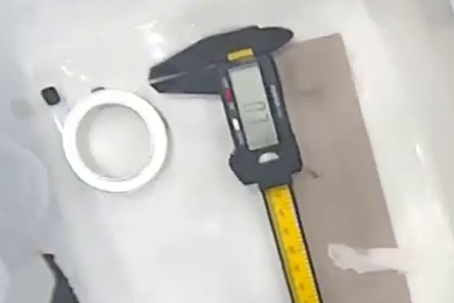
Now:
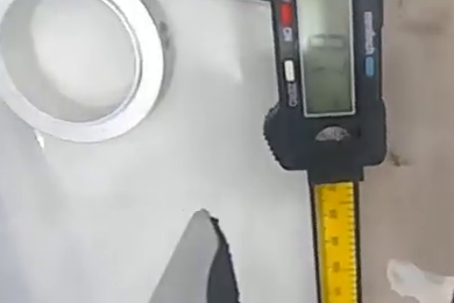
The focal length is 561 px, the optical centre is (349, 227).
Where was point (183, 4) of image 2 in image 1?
[176, 105]
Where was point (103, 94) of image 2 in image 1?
[135, 162]
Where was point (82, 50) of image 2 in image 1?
[120, 143]
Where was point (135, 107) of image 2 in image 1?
[154, 165]
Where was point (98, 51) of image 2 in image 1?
[129, 142]
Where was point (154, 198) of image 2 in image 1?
[170, 227]
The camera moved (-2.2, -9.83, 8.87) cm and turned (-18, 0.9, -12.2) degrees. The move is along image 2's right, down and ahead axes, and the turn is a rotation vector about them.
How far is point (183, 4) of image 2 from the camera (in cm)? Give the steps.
Match in image 1: (176, 105)
Lens distortion: small
Without the rotation = (176, 105) rotated by (18, -0.9, 12.2) degrees = (196, -143)
Parallax in y = -143 - 4 = -147 px
Pixels from centre = -143 - 227 = -370 px
Depth = (focal length * move down - pixels from centre * move ahead) / parallax = (561 * (-9.83) - (-370) * 8.87) / (-147) = (-5514.63 - (-3281.9)) / (-147) = -2232.73 / (-147) = 15.2 cm
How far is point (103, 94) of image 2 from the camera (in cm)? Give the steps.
Match in image 1: (135, 162)
Lens distortion: small
Without the rotation = (135, 162) rotated by (18, -0.9, 12.2) degrees = (142, -82)
Parallax in y = -82 - 94 = -176 px
Pixels from centre = -82 - 227 = -309 px
Depth = (focal length * move down - pixels from centre * move ahead) / parallax = (561 * (-9.83) - (-309) * 8.87) / (-176) = (-5514.63 - (-2740.83)) / (-176) = -2773.8 / (-176) = 15.8 cm
